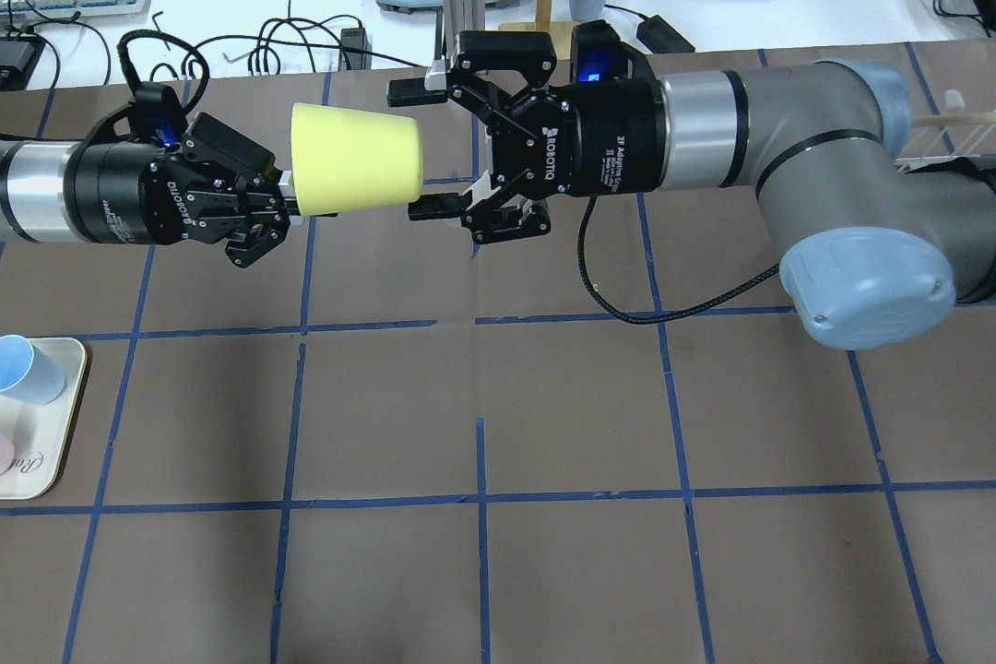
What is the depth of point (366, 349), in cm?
87.3
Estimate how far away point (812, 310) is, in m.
0.355
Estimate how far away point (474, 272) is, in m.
0.916
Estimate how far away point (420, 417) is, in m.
0.832
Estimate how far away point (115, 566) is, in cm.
77.3
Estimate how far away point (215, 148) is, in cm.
43.6
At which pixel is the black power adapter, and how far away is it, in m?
(654, 32), 1.163 m
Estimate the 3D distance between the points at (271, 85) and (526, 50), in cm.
83.5
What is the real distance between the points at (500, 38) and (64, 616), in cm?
79.7
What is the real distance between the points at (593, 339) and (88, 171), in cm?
61.4
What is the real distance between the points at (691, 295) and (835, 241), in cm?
54.7
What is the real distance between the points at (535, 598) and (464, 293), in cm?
40.4
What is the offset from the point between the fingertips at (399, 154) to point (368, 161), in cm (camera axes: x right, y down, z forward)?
-1.9, 0.9, -1.4
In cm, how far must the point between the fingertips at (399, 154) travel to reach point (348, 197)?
4.6
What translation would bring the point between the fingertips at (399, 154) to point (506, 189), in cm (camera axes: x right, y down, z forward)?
7.3, 2.3, 0.3
